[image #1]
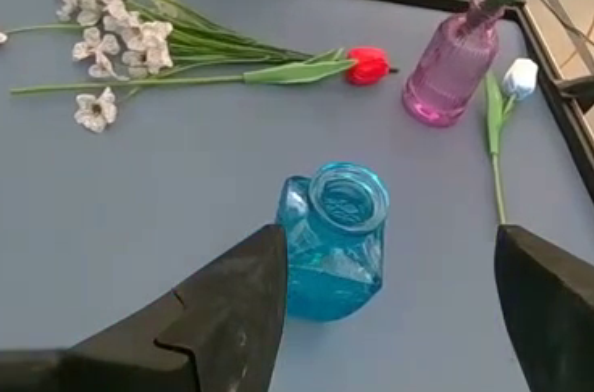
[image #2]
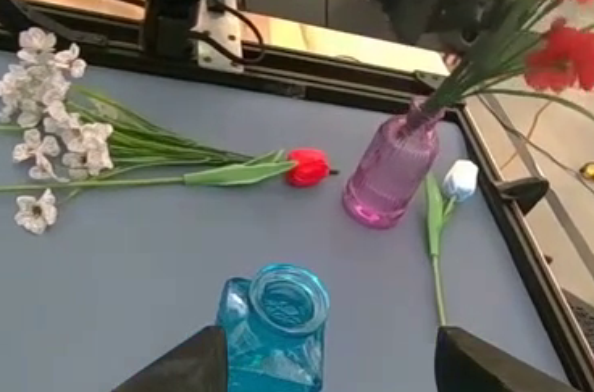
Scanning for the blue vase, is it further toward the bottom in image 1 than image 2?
No.

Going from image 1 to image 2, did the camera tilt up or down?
Up.

